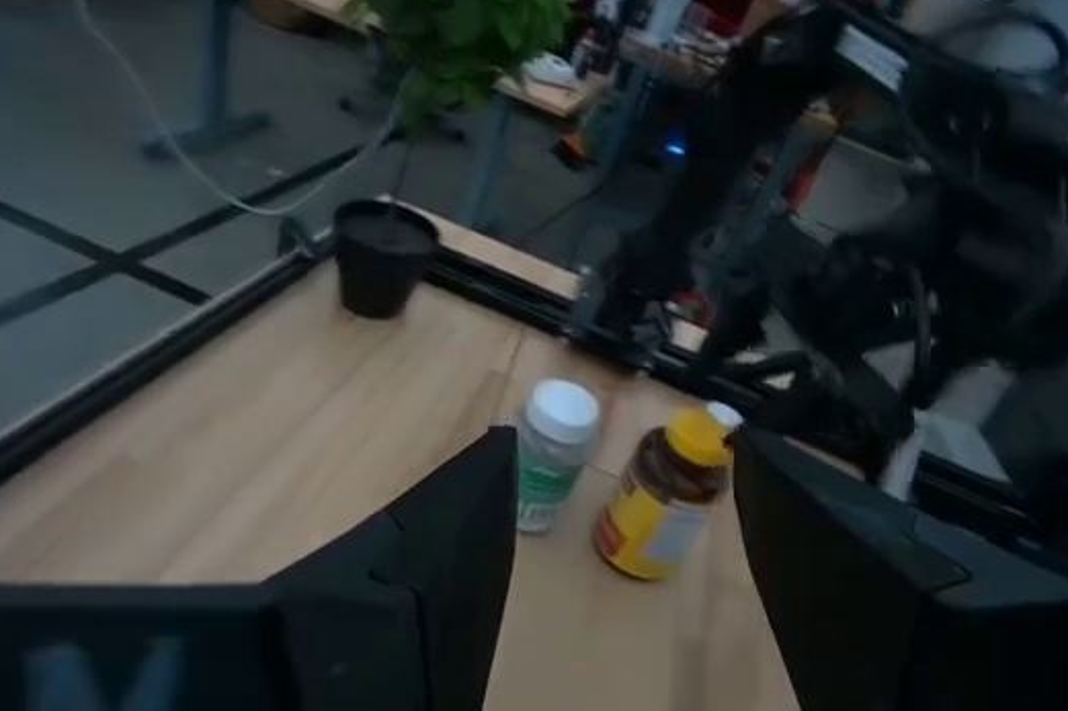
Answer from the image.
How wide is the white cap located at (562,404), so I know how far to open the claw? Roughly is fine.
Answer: 5cm
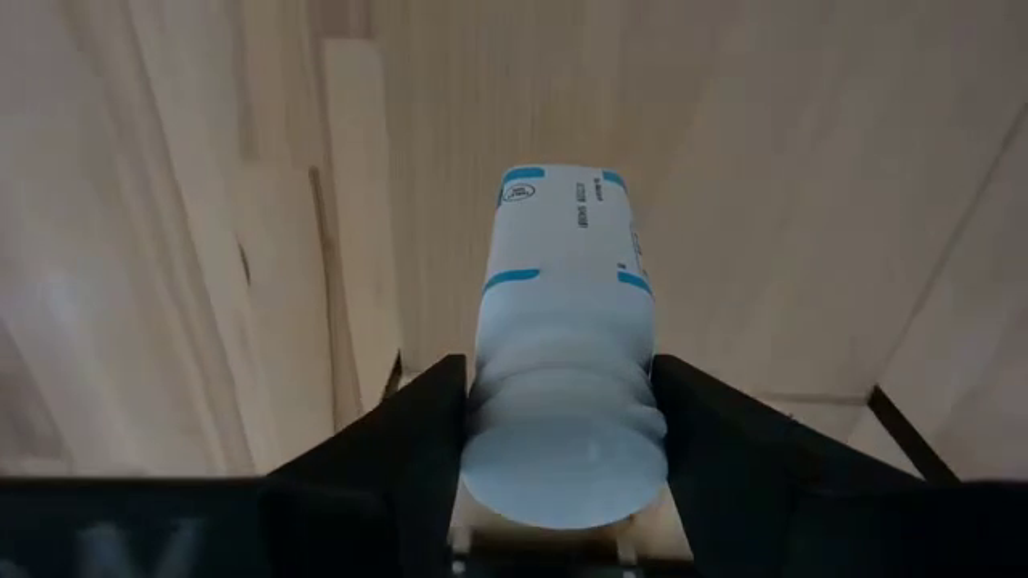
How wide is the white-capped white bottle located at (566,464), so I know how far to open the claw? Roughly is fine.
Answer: 3cm
